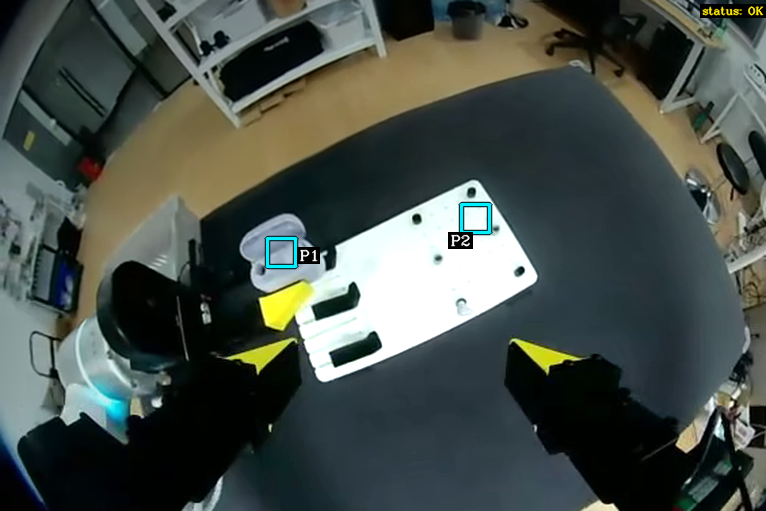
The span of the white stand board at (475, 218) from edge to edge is 0.159 metres.
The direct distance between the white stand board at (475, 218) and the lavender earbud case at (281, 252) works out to 0.251 metres.
